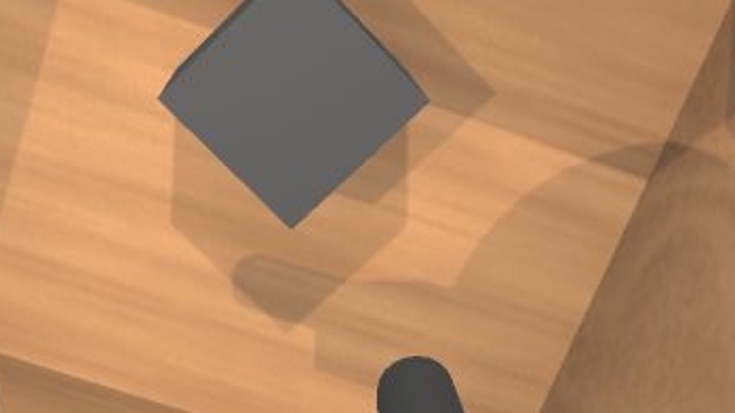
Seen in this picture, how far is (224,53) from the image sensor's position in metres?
0.16

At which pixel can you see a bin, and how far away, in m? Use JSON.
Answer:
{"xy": [38, 215], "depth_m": 0.198}

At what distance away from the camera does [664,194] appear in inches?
7.75

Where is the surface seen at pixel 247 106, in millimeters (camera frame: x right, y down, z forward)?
(-20, -16, 163)

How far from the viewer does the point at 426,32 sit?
0.19m

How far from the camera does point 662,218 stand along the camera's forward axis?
194mm

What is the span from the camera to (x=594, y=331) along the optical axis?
0.675 feet

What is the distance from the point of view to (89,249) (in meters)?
0.20

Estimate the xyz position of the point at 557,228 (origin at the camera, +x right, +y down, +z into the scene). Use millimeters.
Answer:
(37, 4, 207)

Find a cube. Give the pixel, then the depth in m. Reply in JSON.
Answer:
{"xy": [293, 91], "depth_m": 0.163}

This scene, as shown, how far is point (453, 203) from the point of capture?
204 mm

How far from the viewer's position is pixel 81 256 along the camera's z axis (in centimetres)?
20.1
